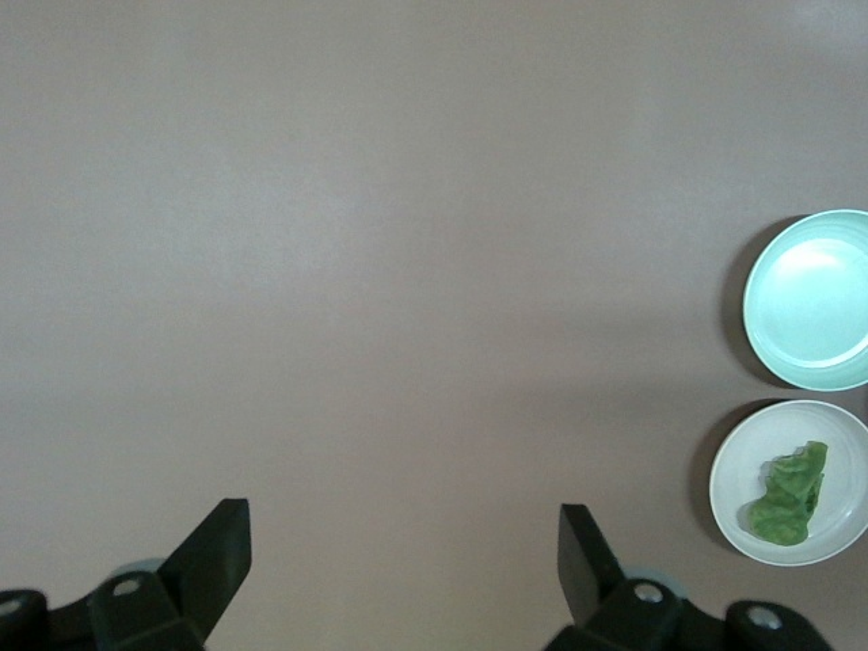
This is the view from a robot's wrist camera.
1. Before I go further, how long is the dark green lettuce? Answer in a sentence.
In the real world, the longest dimension of the dark green lettuce is about 112 mm.
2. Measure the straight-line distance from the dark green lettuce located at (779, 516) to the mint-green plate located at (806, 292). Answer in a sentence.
In the real scene, the dark green lettuce located at (779, 516) and the mint-green plate located at (806, 292) are separated by 256 mm, point to point.
